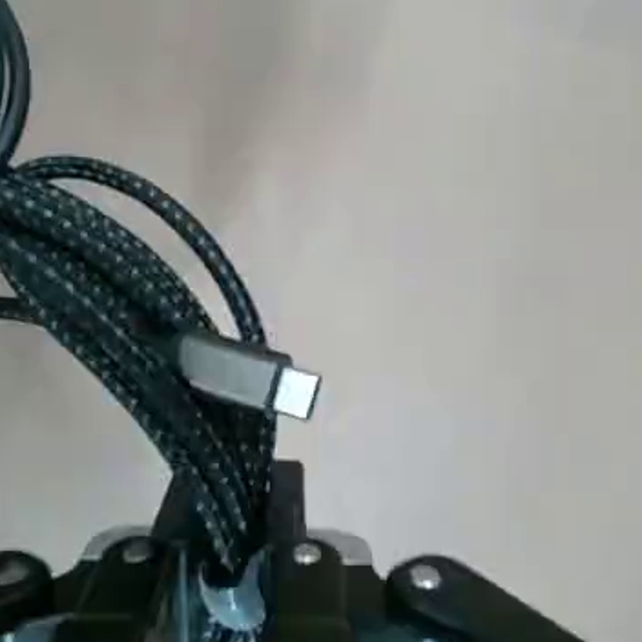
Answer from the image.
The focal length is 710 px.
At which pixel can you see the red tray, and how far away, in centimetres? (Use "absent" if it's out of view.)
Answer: absent
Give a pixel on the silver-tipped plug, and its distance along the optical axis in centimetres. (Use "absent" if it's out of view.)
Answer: (250,369), 12.0 cm
